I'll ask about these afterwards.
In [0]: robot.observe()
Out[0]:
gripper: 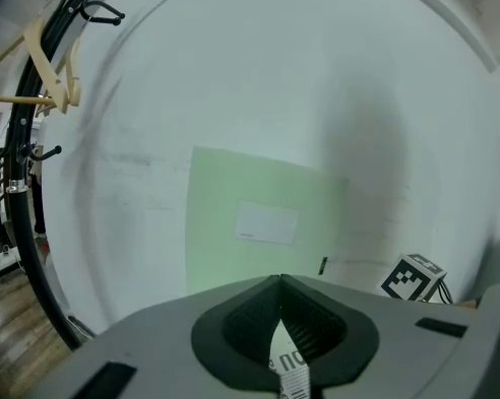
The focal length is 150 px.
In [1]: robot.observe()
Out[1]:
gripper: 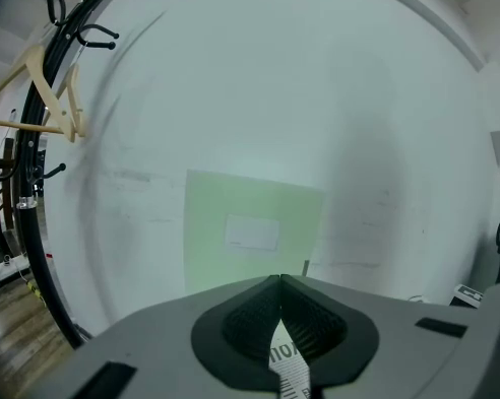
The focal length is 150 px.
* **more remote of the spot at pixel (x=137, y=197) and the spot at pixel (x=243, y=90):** the spot at pixel (x=137, y=197)
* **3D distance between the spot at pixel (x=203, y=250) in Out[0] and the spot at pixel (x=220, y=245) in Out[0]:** 0.028 m
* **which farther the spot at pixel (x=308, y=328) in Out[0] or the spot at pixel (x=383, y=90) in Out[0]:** the spot at pixel (x=383, y=90) in Out[0]
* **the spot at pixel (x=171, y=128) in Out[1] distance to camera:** 0.341 m
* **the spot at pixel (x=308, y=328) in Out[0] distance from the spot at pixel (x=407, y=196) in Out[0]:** 0.405 m
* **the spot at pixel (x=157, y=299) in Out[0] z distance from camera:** 0.362 m
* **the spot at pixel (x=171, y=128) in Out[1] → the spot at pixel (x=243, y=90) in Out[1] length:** 0.194 m
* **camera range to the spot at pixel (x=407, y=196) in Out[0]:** 0.256 m
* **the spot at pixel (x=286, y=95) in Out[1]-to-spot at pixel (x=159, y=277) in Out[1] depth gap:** 0.072 m
